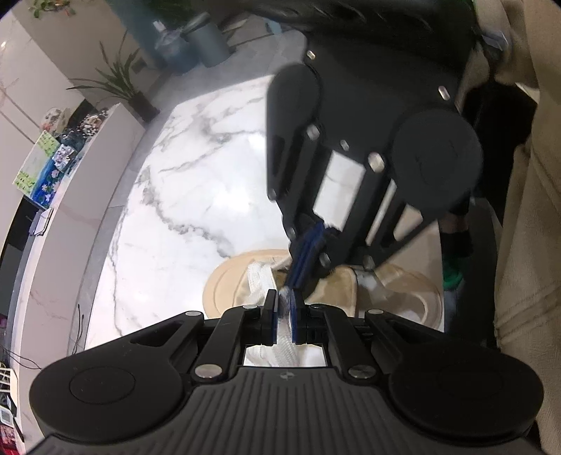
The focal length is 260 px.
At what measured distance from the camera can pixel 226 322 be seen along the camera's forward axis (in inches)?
3.88

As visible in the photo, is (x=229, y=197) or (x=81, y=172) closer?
(x=229, y=197)

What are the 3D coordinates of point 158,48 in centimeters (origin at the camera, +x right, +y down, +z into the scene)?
(-104.9, -153.2, 156.8)

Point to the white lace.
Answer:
[261, 280]

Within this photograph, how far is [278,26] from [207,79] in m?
0.722

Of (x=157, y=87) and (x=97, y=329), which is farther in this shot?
(x=157, y=87)

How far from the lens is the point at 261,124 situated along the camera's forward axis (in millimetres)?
439

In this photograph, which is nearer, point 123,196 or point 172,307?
point 172,307

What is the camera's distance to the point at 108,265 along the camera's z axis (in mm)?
423

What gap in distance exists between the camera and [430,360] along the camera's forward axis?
0.184 feet

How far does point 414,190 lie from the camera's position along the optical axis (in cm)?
9.2

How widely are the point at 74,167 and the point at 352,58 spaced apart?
1.563m

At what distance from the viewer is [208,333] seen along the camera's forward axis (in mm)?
95

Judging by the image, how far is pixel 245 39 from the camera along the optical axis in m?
1.755

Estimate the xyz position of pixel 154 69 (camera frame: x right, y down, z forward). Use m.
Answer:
(-1.135, -1.429, 1.738)

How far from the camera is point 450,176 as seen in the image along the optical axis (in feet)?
0.265

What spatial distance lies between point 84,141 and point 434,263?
1.725 metres

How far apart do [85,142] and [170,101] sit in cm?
72.3

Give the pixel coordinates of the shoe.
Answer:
[224,290]
